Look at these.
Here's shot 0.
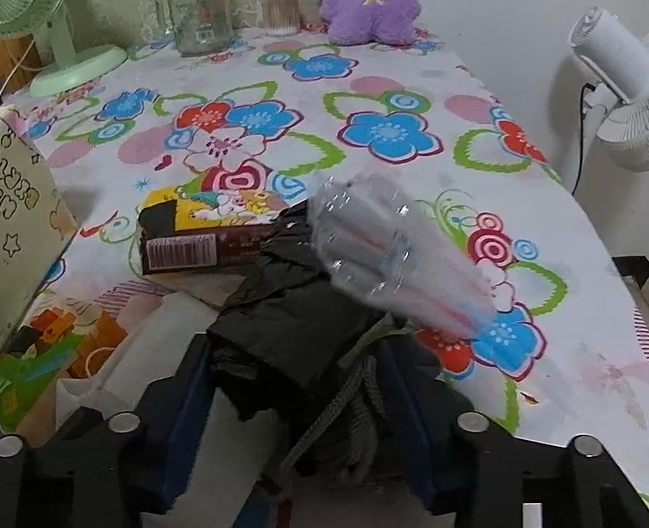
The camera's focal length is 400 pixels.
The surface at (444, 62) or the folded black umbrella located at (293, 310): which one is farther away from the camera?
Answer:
The surface at (444, 62)
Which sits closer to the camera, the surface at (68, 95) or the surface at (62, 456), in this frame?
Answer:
The surface at (62, 456)
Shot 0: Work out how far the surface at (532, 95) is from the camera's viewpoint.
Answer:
About 26.7 inches
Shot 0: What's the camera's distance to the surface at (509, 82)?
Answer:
About 26.0 inches
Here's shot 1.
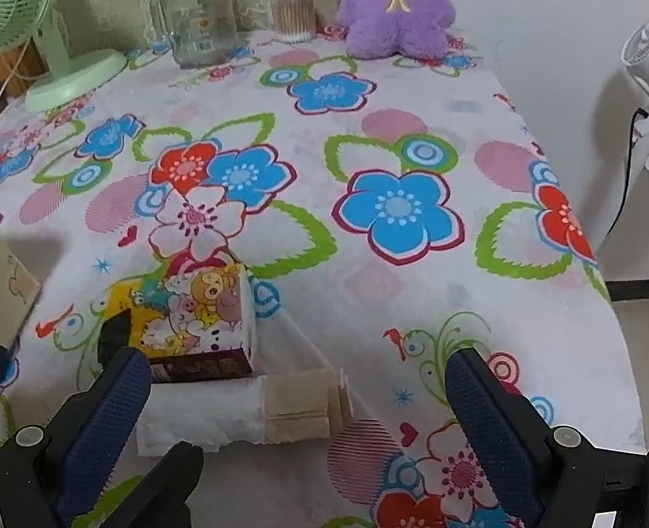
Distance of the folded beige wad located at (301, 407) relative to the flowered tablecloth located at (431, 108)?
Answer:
About 11.1 inches
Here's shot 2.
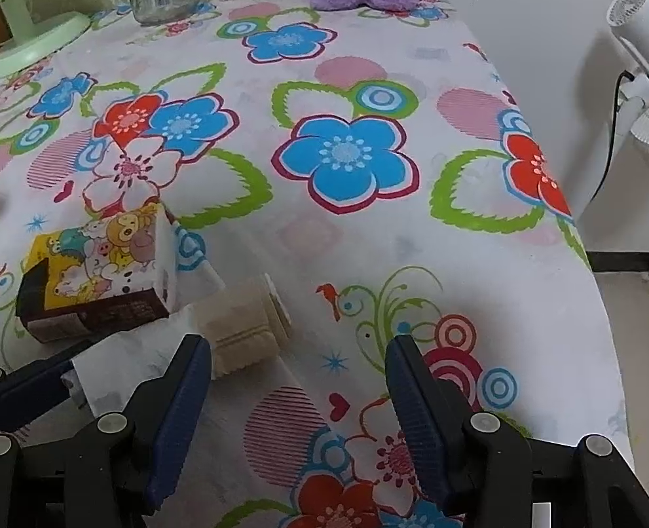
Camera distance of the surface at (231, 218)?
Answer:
About 7.7 inches
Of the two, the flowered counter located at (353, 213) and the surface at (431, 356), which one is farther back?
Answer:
The flowered counter located at (353, 213)
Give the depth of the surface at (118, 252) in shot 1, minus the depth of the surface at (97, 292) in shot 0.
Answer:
1.5 inches
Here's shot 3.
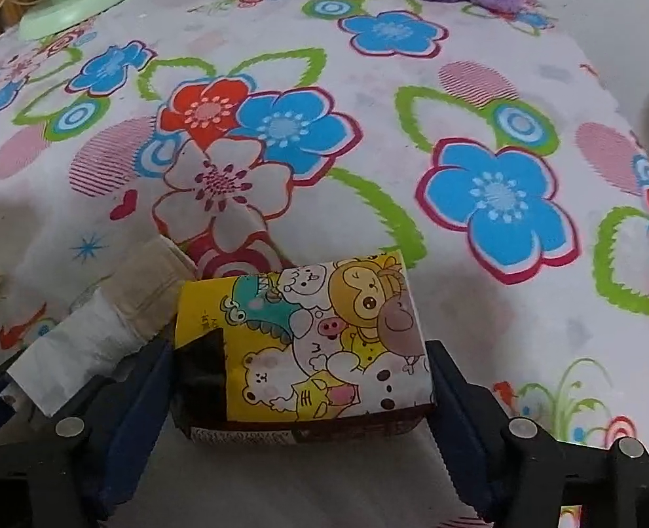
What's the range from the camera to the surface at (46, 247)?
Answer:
About 6.4 inches
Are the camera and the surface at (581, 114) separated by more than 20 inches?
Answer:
Nope
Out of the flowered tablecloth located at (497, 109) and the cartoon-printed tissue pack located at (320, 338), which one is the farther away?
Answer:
The flowered tablecloth
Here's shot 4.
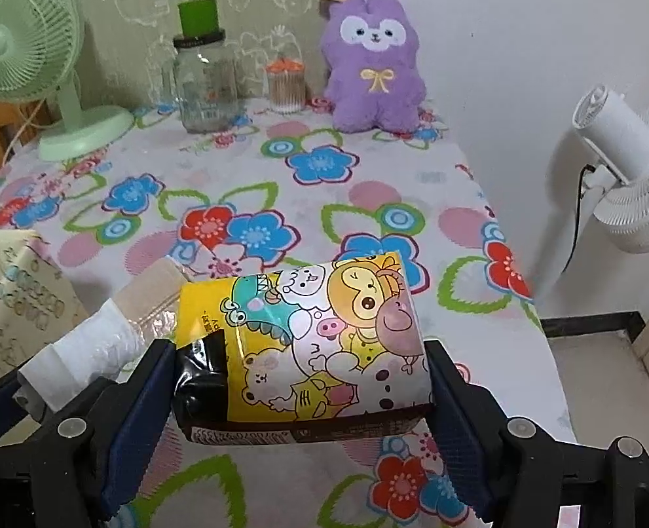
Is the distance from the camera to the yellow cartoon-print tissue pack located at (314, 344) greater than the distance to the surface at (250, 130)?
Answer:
Nope
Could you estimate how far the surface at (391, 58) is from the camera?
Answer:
About 19.1 inches
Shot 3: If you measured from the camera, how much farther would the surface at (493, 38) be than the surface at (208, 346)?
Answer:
About 6.3 inches
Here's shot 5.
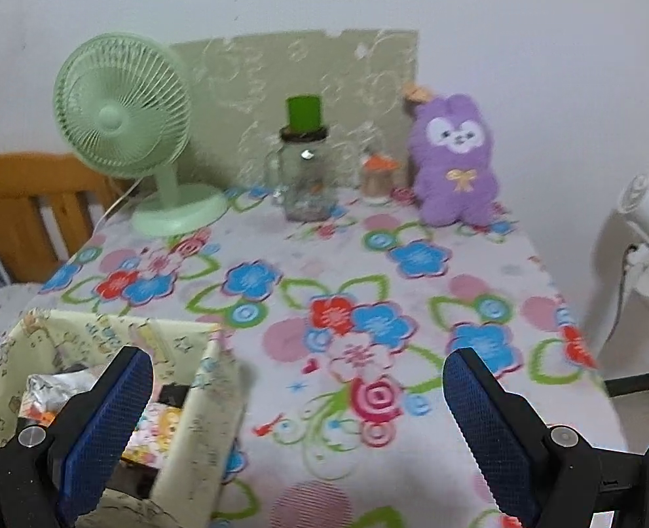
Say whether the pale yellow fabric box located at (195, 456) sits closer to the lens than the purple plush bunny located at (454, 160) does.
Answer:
Yep
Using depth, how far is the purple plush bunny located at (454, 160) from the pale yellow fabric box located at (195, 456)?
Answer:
About 20.7 inches
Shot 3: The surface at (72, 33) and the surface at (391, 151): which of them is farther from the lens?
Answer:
The surface at (72, 33)
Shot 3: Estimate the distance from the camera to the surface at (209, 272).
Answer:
About 6.1 inches
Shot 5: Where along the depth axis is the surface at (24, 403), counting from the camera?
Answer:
About 9.8 inches
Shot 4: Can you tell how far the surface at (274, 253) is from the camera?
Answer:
About 13.7 inches
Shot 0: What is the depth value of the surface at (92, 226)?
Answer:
About 9.5 inches
